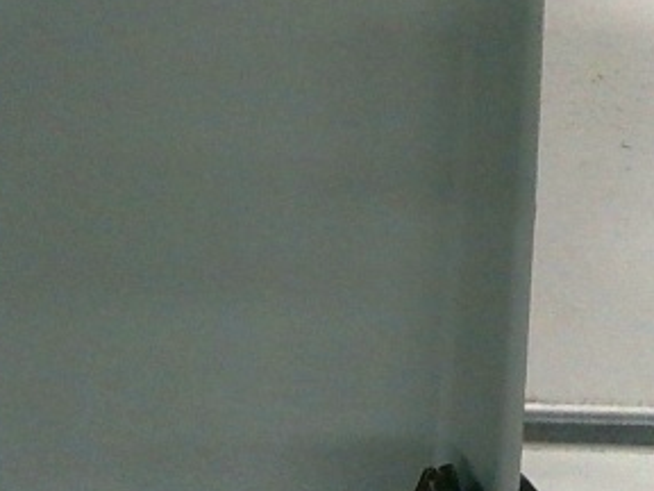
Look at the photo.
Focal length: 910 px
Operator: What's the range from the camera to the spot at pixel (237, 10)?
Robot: Around 133 millimetres.
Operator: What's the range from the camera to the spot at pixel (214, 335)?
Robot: Around 117 millimetres.
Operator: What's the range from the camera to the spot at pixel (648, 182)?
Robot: Around 200 millimetres.
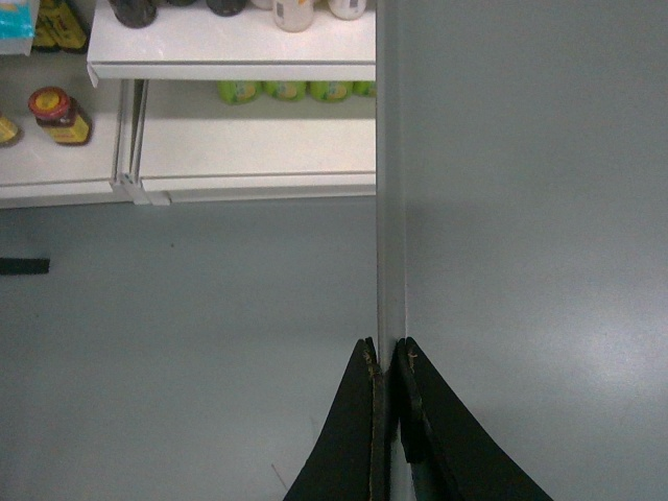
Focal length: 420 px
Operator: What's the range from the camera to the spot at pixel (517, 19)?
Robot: Around 136 millimetres.
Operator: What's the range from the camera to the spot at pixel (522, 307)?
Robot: Around 113 millimetres.
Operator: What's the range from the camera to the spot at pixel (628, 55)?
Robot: Around 133 millimetres.
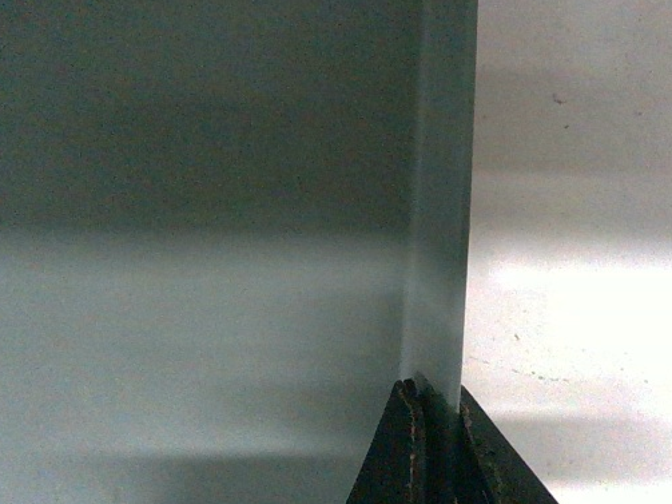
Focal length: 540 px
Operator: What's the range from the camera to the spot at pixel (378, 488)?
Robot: Around 70 millimetres.
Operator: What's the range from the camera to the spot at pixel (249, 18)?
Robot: Around 121 millimetres.
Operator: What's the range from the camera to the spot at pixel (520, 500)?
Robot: Around 68 millimetres.
